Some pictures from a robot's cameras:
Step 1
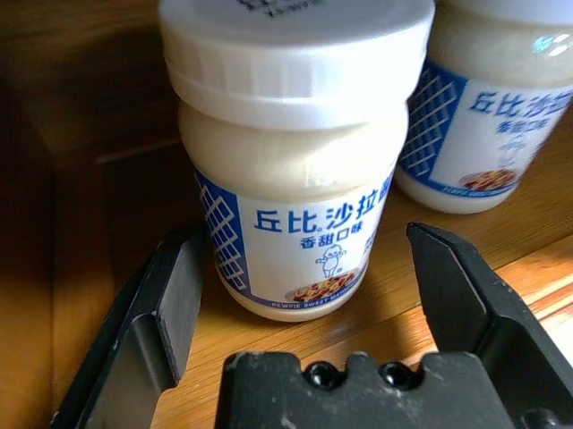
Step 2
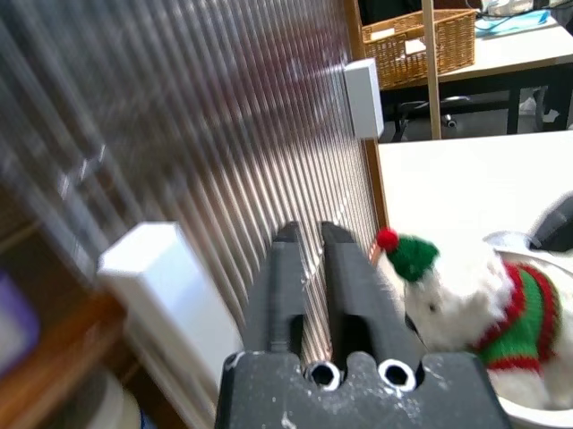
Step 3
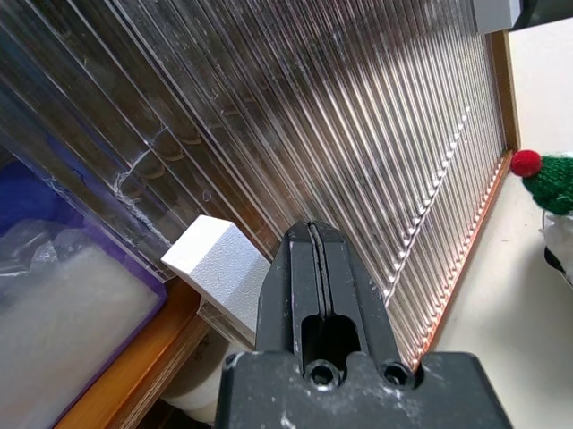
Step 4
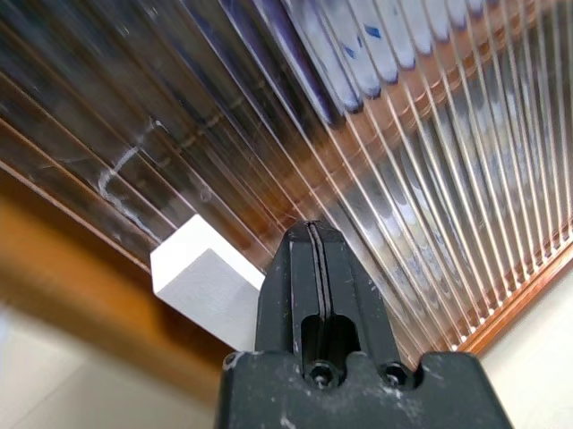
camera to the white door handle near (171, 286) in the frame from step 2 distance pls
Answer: 11.2 cm.
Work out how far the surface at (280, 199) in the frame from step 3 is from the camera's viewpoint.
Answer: 12.6 cm.
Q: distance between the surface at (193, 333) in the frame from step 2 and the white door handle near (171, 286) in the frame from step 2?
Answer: 2.0 cm.
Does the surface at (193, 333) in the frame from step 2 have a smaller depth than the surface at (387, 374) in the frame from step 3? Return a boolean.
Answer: False
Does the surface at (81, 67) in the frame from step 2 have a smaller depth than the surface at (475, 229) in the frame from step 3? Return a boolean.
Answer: True
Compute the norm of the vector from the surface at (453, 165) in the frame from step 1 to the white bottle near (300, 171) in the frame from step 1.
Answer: 9.0 cm.
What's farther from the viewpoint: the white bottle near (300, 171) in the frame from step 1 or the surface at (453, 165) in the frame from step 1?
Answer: The surface at (453, 165) in the frame from step 1.
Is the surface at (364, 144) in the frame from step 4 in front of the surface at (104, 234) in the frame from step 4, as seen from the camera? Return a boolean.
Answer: False
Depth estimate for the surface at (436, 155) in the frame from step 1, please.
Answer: 13.8 cm.
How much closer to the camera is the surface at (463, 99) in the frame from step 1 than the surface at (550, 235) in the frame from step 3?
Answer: 7.8 cm.
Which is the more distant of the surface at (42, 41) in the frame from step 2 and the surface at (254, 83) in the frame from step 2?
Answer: The surface at (254, 83) in the frame from step 2.
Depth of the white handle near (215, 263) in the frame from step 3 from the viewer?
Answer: 9.5 cm.
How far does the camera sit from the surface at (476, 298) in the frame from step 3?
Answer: 22.8 cm.
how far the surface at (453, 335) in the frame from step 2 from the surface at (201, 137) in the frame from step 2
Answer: 18.1 cm.
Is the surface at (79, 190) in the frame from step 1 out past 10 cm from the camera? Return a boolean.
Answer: True
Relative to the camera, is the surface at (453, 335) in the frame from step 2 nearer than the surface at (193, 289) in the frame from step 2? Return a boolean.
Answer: False
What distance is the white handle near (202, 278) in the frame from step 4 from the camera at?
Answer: 8.7 cm.
